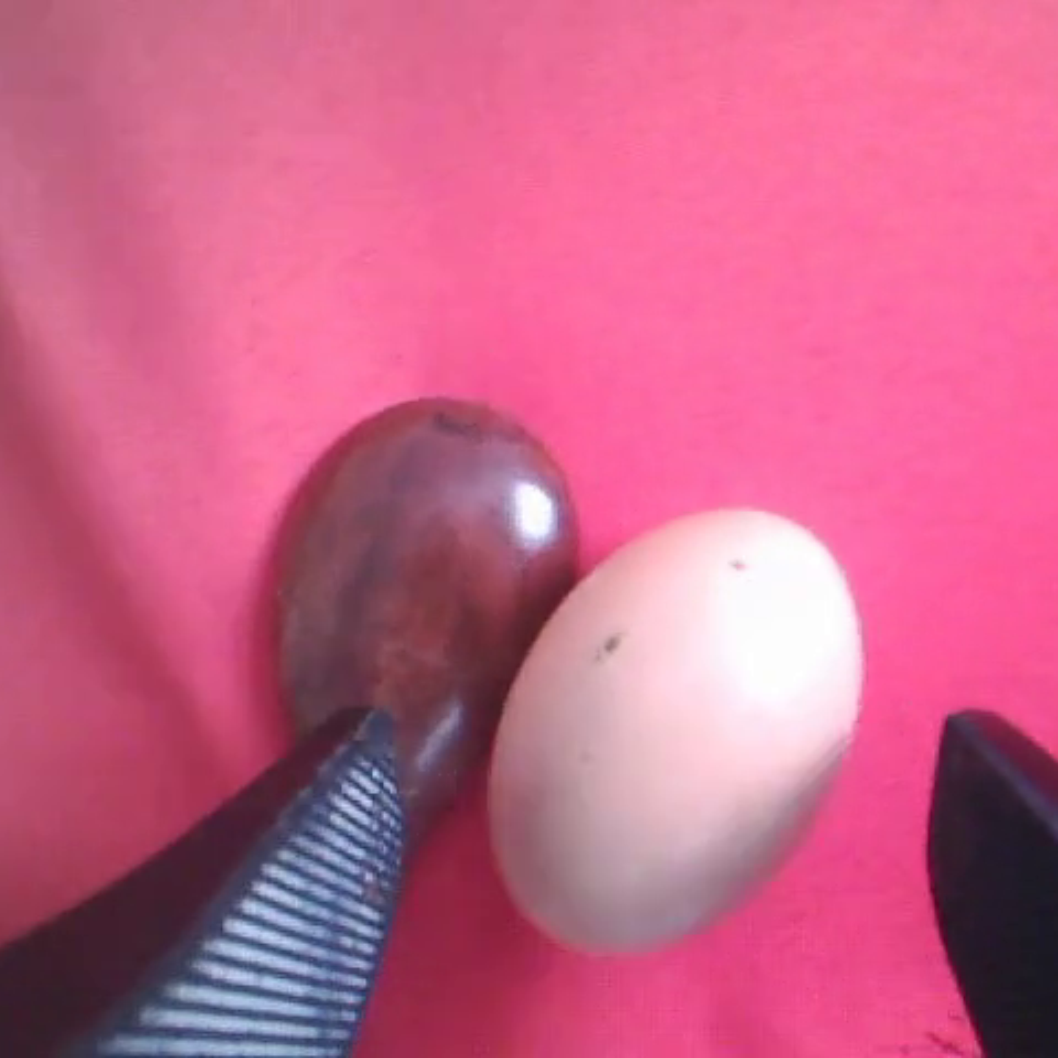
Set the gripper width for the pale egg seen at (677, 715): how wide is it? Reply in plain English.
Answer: It's about 3.8 cm across.
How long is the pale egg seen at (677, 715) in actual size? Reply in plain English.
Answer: Roughly 5.6 cm.
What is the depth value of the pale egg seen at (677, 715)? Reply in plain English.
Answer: The depth is 11.9 cm.
